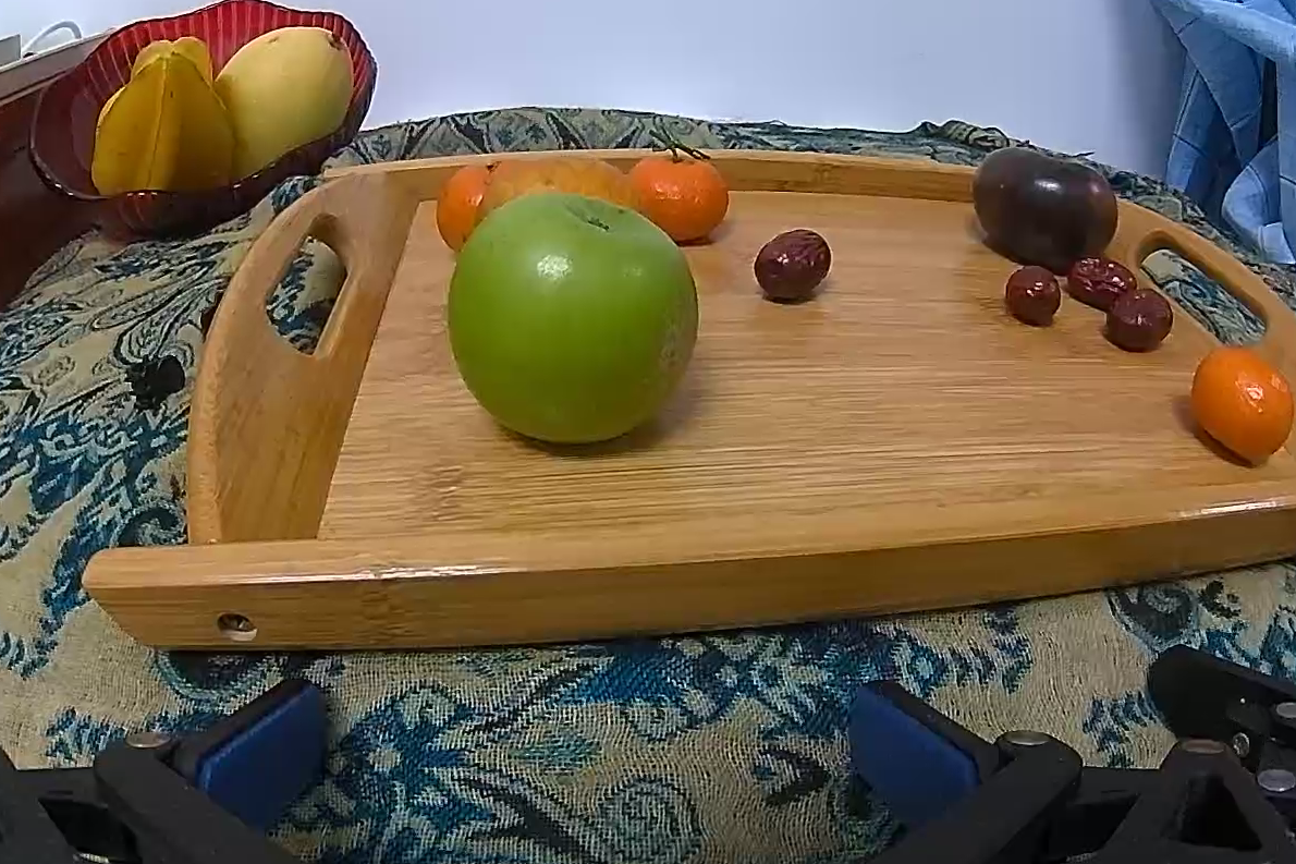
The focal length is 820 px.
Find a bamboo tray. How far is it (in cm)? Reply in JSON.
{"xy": [882, 445], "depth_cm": 20.5}
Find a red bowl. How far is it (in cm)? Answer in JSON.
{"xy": [72, 100], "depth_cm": 40.0}
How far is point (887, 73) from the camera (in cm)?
62.3
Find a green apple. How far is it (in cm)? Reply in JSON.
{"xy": [574, 302], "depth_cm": 17.2}
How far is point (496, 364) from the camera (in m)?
0.179
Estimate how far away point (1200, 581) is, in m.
0.172
